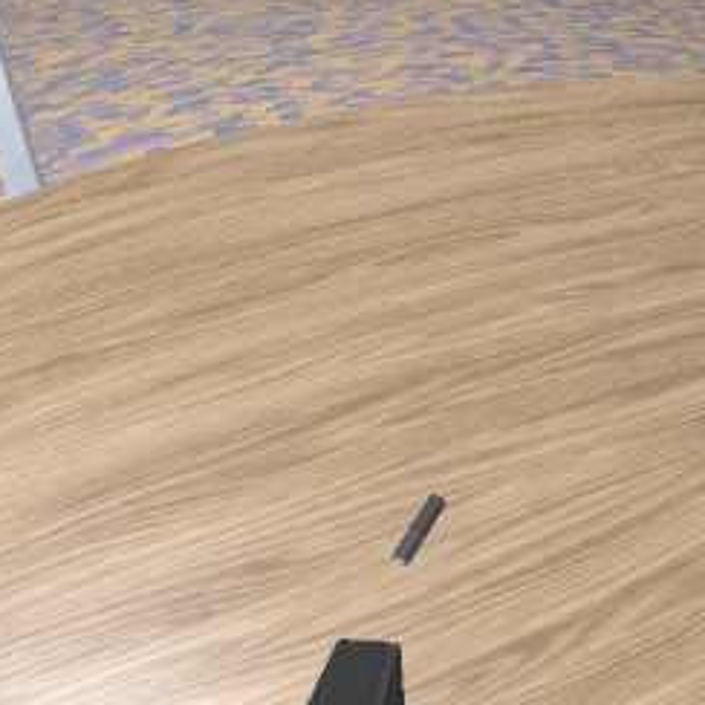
[request] Is the battery at (420, 530) nearer to the point the photo was taken from than the spot at pixel (15, 255)?
[reply] Yes.
[request] Is the spot at pixel (93, 613) nearer to the point the photo was taken from than the spot at pixel (304, 330)?
[reply] Yes.
[request] Is the spot at pixel (504, 255) nearer to the point the photo was taken from than the spot at pixel (359, 140)?
[reply] Yes.
[request] What distance is the spot at pixel (550, 437) from the camera at? Answer in m.
[reply] 0.447 meters.
[request] Between the spot at pixel (504, 255) and the battery at (420, 530), what's the distance? Answer in m.
[reply] 0.234 meters.
